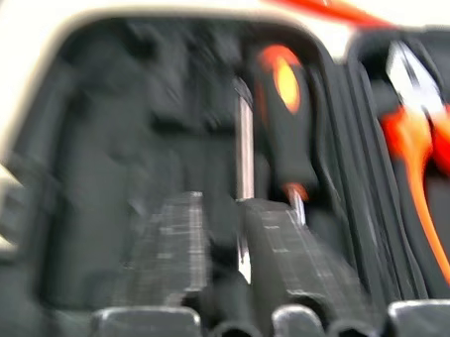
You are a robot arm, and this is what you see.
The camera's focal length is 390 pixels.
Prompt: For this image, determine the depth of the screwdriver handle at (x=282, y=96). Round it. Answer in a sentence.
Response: Along the camera's viewing axis, the screwdriver handle at (x=282, y=96) is 18cm out.

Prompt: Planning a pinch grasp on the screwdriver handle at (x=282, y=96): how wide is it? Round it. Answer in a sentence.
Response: Edge to edge, the screwdriver handle at (x=282, y=96) spans 2cm.

